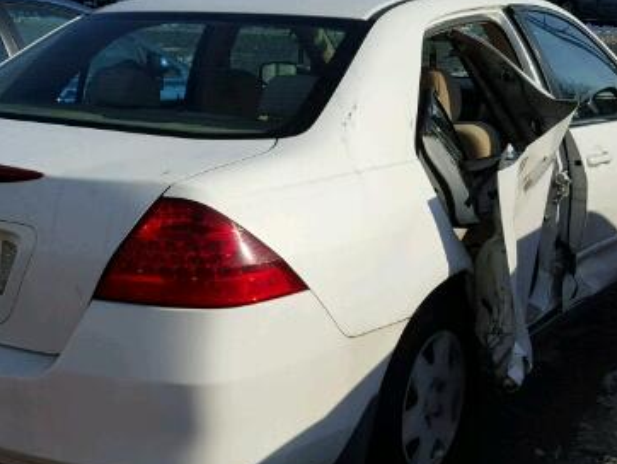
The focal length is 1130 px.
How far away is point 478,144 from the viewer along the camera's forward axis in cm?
424

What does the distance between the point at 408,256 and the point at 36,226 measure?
1.04 metres

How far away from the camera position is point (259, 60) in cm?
370

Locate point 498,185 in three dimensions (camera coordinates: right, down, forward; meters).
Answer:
(0.57, -0.14, 3.47)

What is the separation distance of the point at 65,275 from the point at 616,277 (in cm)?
298

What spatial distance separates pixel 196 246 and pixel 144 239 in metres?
0.12

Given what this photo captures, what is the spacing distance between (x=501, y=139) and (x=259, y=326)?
6.81 feet

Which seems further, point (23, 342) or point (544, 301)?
point (544, 301)

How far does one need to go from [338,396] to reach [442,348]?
64cm

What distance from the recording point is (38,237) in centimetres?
266

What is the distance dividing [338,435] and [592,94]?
2.45 metres

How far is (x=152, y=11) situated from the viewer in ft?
13.1

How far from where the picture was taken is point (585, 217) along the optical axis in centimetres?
441

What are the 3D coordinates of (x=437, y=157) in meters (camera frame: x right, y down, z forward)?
(0.40, -0.23, 3.56)

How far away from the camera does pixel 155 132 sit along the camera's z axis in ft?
10.3

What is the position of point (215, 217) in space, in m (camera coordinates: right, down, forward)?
(-0.22, -0.03, 2.63)

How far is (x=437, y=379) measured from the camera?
3.45 m

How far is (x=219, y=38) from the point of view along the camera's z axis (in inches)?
149

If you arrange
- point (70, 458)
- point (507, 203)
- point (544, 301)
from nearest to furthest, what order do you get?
point (70, 458)
point (507, 203)
point (544, 301)

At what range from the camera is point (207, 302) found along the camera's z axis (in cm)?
258

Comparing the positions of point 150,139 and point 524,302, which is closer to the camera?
point 150,139

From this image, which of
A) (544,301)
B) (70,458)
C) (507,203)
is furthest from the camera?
(544,301)
